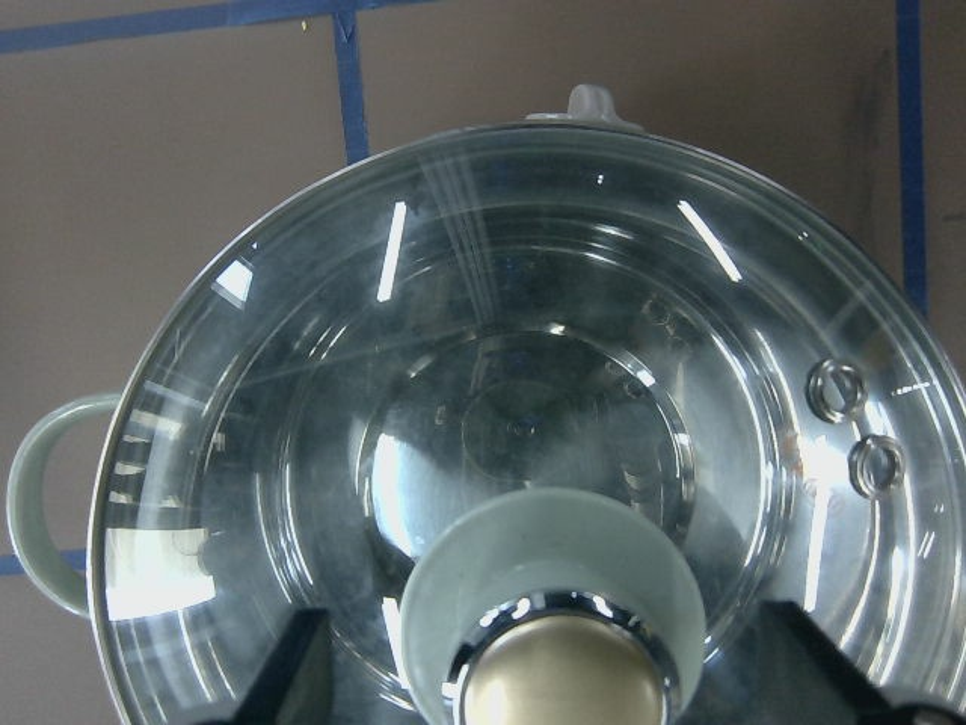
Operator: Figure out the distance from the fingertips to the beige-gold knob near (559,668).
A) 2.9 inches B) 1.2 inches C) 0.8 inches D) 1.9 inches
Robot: B
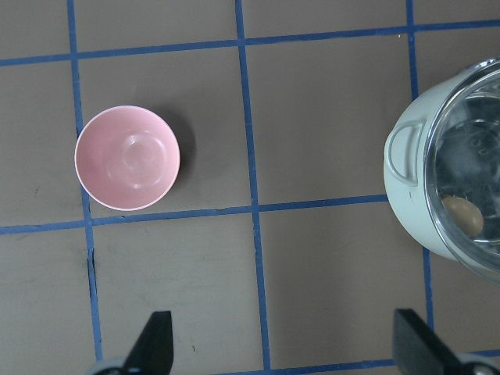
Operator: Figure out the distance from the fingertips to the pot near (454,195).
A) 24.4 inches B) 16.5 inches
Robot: B
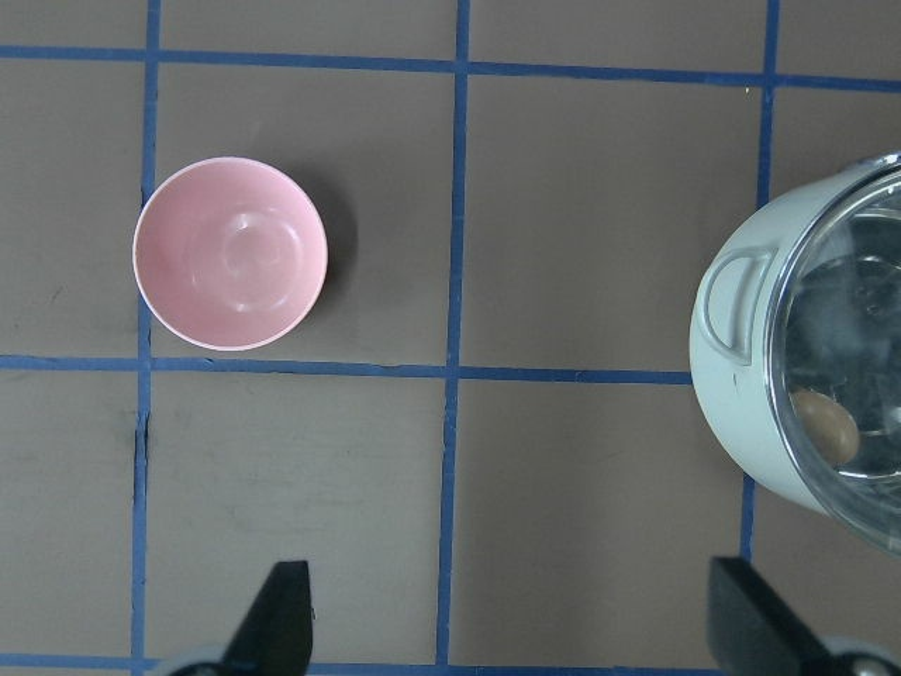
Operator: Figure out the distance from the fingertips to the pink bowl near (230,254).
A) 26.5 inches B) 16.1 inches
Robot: B
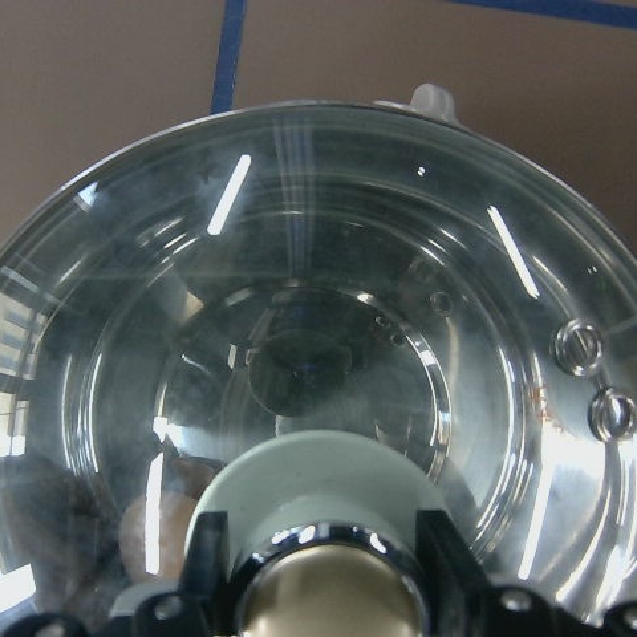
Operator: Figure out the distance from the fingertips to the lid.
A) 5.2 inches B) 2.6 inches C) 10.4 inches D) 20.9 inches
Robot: A
